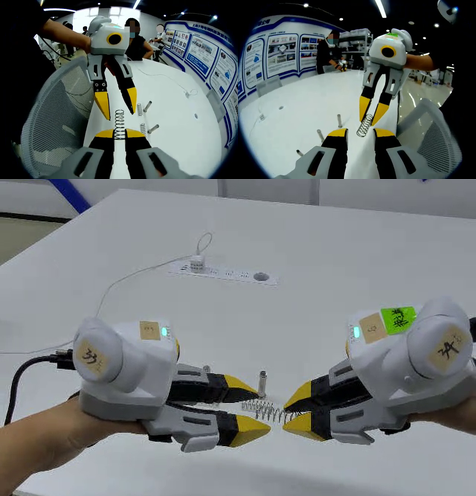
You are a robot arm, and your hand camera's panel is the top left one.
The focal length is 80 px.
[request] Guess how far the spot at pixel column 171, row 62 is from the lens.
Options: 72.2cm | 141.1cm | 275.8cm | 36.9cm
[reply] 275.8cm
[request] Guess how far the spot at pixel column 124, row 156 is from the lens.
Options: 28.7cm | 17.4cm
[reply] 17.4cm
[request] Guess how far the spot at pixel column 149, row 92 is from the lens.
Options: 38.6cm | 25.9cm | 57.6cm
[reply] 38.6cm
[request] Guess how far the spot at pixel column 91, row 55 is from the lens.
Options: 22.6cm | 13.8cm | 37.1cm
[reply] 13.8cm
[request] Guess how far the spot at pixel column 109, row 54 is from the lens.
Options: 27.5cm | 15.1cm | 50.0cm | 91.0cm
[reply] 15.1cm
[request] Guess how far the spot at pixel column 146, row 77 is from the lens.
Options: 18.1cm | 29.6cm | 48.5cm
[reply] 48.5cm
